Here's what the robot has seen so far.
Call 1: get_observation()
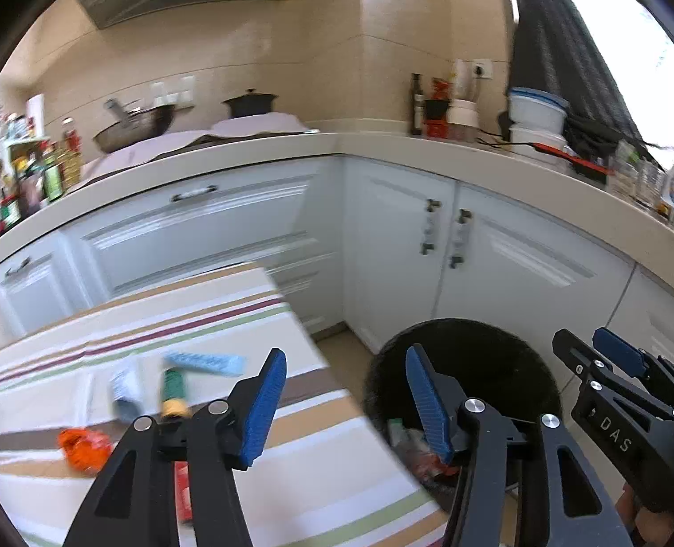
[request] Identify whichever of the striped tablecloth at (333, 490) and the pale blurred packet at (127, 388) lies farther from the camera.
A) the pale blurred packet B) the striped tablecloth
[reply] A)
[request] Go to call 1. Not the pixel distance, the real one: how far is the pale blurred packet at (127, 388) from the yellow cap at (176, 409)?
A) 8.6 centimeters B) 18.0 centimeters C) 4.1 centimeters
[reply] A)
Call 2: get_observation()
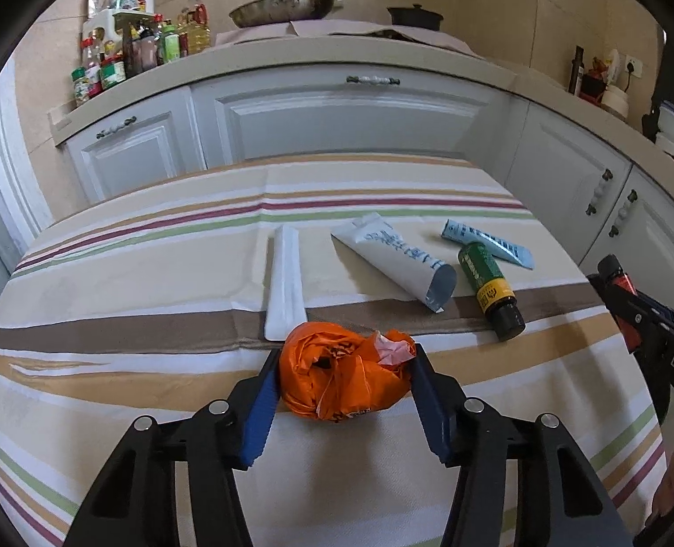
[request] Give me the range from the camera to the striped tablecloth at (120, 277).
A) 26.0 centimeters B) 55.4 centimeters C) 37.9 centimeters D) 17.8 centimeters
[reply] D)
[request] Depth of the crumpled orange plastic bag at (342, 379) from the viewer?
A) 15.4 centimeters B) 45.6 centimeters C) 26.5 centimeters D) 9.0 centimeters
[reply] D)
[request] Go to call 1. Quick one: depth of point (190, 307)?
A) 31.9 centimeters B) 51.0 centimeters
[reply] A)
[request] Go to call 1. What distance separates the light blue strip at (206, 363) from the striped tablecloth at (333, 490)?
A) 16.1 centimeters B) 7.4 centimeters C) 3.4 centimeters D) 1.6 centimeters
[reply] A)
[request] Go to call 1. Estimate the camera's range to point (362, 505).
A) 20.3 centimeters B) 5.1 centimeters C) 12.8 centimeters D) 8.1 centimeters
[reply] C)
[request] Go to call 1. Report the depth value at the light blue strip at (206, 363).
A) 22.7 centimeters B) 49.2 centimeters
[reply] A)
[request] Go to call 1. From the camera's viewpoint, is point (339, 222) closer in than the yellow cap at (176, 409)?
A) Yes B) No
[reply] B)
